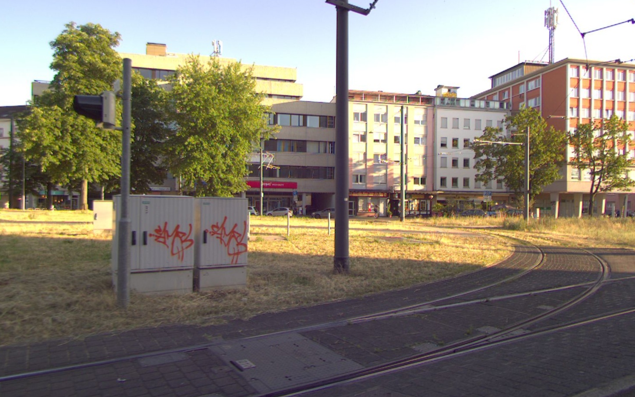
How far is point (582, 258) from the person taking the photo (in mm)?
12798

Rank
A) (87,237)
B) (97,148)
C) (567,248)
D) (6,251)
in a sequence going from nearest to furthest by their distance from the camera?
(6,251), (87,237), (567,248), (97,148)

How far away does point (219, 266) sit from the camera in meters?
6.80

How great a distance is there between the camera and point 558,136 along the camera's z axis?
65949 mm

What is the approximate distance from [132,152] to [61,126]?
488 inches

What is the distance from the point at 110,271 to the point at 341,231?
428 cm

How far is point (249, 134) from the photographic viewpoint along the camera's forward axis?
144 ft

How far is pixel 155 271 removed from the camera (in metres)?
6.23

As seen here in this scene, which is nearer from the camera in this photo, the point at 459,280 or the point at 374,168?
the point at 459,280

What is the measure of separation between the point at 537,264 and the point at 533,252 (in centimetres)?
285

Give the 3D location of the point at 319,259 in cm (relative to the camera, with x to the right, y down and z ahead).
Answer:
(3, 136, 987)

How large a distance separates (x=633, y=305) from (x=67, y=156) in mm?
39634

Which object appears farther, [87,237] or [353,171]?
[353,171]

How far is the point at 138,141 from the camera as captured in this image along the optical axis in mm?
42844

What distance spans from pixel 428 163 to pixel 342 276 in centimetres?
6127

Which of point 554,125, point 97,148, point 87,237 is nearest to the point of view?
point 87,237

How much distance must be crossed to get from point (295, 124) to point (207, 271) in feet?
202

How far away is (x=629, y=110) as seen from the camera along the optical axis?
68.8 m

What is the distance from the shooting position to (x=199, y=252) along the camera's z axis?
660 centimetres

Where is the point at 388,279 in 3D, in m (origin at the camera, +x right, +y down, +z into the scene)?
(1.31, 1.45, 8.08)

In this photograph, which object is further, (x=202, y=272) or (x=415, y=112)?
(x=415, y=112)

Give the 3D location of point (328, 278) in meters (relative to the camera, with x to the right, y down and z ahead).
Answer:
(0.20, 1.44, 8.08)

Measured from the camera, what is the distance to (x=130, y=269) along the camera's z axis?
608cm
